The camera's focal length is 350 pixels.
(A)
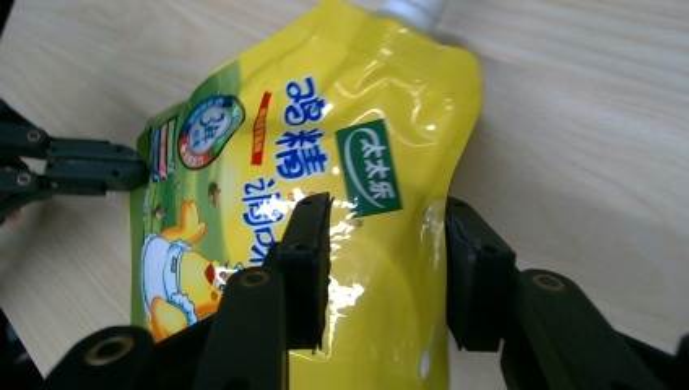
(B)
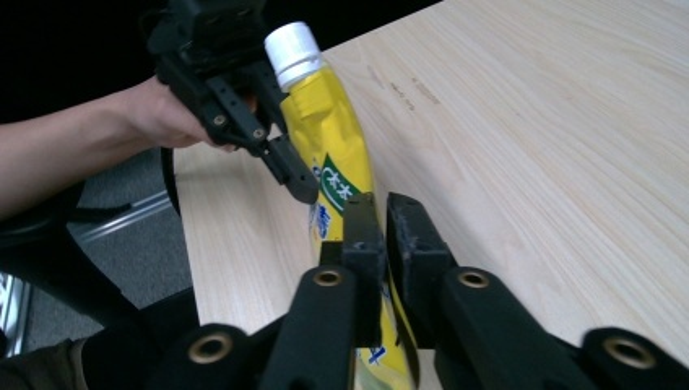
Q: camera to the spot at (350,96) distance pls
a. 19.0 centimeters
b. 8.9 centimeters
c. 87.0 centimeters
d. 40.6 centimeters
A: d. 40.6 centimeters
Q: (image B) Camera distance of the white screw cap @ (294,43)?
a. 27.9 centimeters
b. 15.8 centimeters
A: b. 15.8 centimeters
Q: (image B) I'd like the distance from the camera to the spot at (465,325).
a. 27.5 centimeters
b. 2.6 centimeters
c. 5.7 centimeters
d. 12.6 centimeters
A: c. 5.7 centimeters
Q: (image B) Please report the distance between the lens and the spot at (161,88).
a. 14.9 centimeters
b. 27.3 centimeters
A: b. 27.3 centimeters
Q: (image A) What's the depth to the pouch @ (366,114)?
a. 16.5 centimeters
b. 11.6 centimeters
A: b. 11.6 centimeters
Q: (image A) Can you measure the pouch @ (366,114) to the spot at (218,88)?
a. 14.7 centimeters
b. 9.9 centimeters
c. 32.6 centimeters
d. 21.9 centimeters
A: b. 9.9 centimeters
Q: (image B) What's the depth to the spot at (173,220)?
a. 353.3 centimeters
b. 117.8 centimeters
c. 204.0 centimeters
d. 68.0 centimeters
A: b. 117.8 centimeters
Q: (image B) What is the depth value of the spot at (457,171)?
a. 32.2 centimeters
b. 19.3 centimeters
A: a. 32.2 centimeters
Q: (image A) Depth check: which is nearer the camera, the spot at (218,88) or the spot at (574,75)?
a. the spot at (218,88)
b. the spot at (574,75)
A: b. the spot at (574,75)
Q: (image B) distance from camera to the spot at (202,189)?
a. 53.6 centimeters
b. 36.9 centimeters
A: b. 36.9 centimeters
